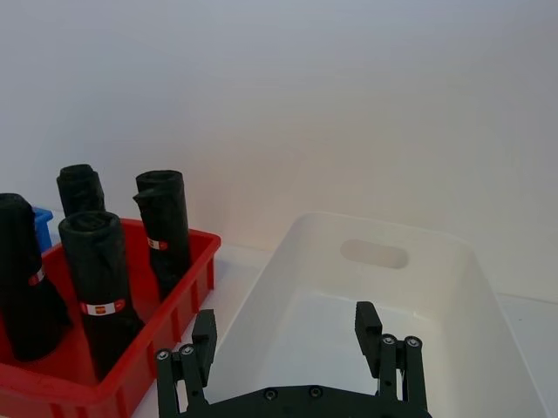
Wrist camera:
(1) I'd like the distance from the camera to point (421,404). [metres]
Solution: 0.119 metres.
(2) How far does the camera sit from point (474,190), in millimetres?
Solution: 427 millimetres.
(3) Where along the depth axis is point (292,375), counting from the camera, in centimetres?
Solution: 33.5 centimetres.
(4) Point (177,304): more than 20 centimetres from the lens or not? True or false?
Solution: True.
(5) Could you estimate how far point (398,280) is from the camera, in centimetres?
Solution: 40.9 centimetres.
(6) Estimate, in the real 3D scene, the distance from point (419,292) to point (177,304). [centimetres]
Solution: 27.4 centimetres.
